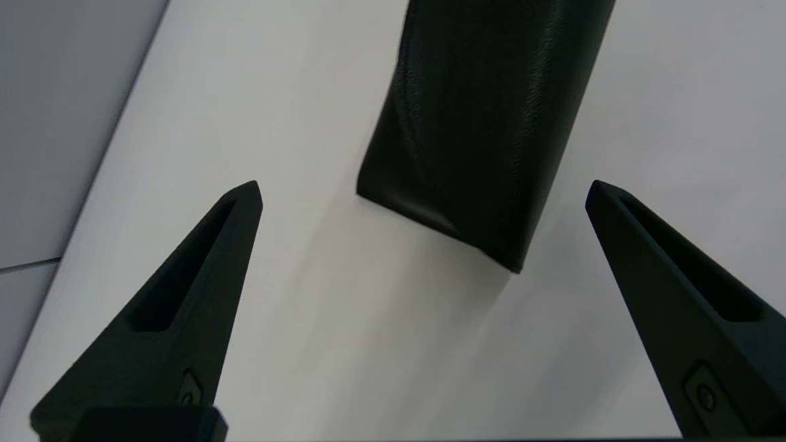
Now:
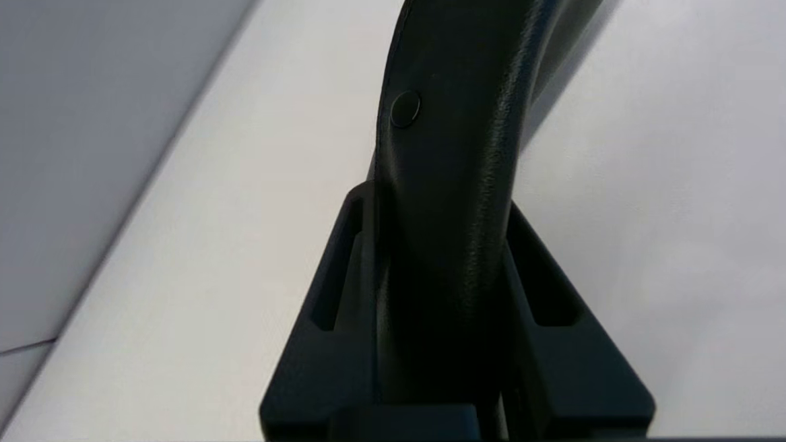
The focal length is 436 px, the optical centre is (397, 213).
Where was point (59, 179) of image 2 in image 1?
[35, 87]
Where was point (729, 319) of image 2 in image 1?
[687, 161]
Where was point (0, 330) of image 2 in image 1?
[3, 246]
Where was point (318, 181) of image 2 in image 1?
[294, 76]
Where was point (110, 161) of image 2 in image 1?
[83, 70]
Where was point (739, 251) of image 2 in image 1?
[696, 97]
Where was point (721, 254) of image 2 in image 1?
[678, 101]
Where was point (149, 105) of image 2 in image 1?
[114, 10]
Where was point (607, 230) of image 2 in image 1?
hidden
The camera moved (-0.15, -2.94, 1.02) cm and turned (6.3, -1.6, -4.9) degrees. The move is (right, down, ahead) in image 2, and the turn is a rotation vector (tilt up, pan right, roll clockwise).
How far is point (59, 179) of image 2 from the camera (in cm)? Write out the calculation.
In image 1: (35, 87)
Lens distortion: small
With the camera's turn undone = (35, 87) rotated by (-6.3, 1.6, 4.9) degrees = (74, 111)
Parallax in y = 111 - 179 = -68 px
Pixels from centre = 111 - 213 = -102 px
Depth = (focal length × move down - pixels from centre × move ahead) / parallax = (436 × (-2.94) - (-102) × 1.02) / (-68) = (-1281.84 - (-104.04)) / (-68) = -1177.8 / (-68) = 17.3 cm
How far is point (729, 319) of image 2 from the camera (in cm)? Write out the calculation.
In image 1: (687, 161)
Lens distortion: small
With the camera's turn undone = (687, 161) rotated by (-6.3, 1.6, 4.9) degrees = (705, 234)
Parallax in y = 234 - 319 = -85 px
Pixels from centre = 234 - 213 = 21 px
Depth = (focal length × move down - pixels from centre × move ahead) / parallax = (436 × (-2.94) - 21 × 1.02) / (-85) = (-1281.84 - 21.42) / (-85) = -1303.26 / (-85) = 15.3 cm
